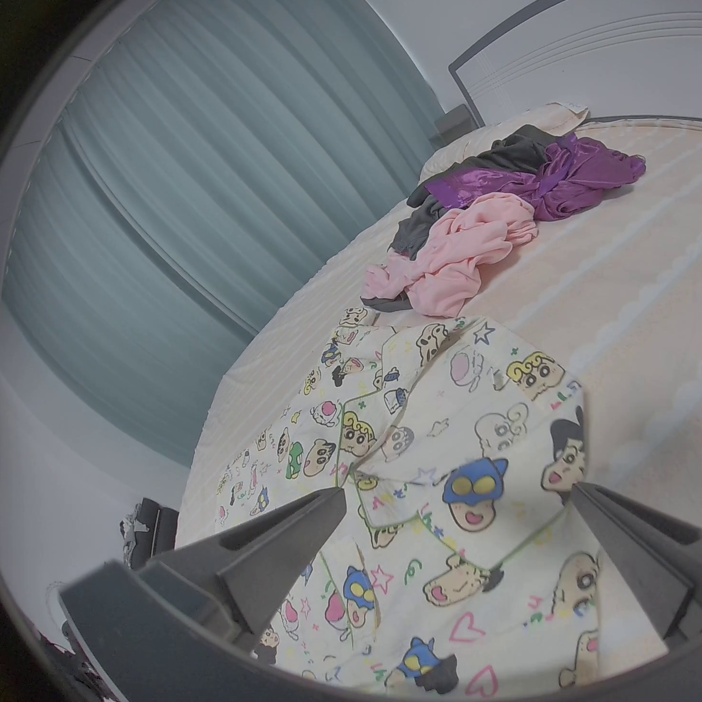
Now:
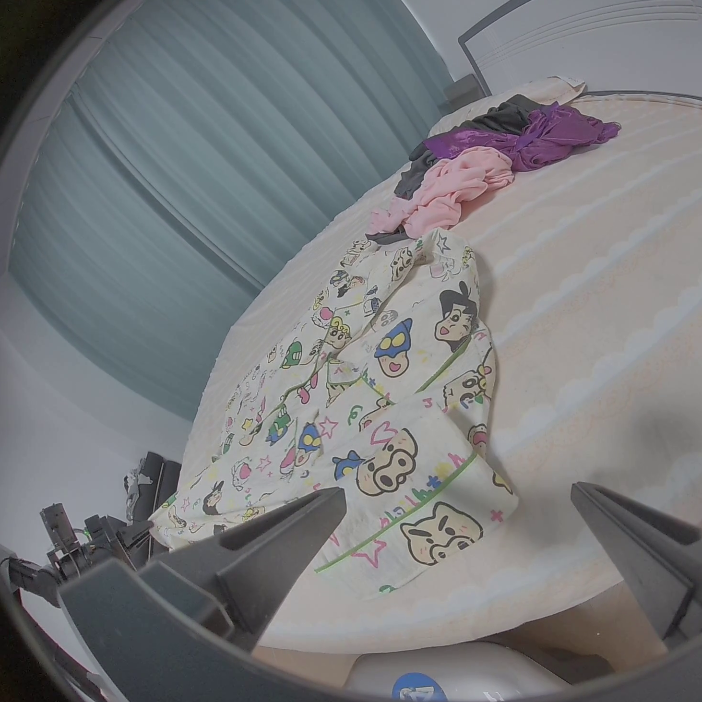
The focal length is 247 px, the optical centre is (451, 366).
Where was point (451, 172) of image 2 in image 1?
[465, 228]
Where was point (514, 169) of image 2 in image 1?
[537, 219]
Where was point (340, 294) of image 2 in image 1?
[336, 382]
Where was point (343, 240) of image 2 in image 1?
[336, 294]
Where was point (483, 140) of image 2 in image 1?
[497, 183]
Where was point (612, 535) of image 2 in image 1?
on the gripper
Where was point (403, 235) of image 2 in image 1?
[407, 305]
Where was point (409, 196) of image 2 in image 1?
[412, 256]
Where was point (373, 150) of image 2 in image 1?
[365, 188]
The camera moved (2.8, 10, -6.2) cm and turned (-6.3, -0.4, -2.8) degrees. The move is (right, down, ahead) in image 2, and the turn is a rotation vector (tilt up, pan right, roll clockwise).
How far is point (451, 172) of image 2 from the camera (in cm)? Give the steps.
Same point in image 1: (465, 228)
Lens distortion: too large to triangulate
Estimated depth ≈ 32.2 cm
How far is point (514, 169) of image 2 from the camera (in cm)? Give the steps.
Same point in image 1: (537, 219)
Lens distortion: too large to triangulate
Estimated depth ≈ 35.8 cm
